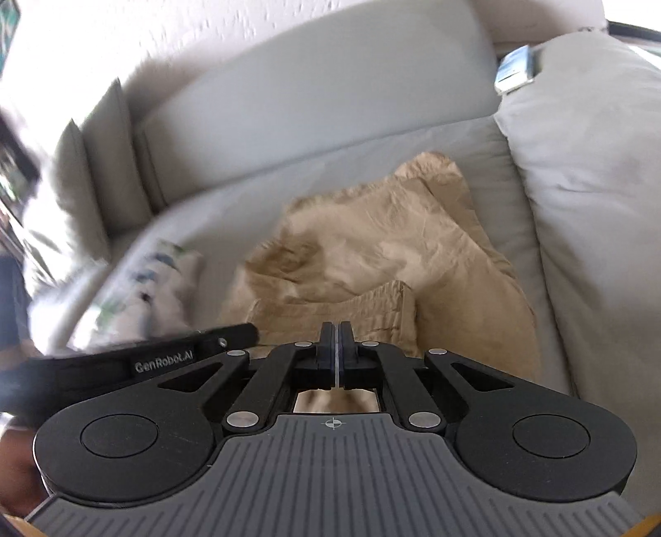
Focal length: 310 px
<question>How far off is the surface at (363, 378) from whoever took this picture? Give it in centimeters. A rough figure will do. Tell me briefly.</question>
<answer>From where the picture was taken, the surface at (363, 378) is about 9 cm away.</answer>
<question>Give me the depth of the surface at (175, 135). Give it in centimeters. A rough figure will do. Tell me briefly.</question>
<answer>The distance from the camera to the surface at (175, 135) is 67 cm.</answer>
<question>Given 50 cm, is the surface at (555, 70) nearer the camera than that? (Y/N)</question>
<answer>Y</answer>
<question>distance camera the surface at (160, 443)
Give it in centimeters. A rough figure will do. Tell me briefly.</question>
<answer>The z-distance from the camera to the surface at (160, 443) is 5 cm.</answer>
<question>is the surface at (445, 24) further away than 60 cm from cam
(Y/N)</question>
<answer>N</answer>
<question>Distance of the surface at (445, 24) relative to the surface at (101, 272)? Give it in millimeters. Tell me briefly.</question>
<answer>A string stretched from the surface at (101, 272) to the surface at (445, 24) would measure 961 mm.</answer>
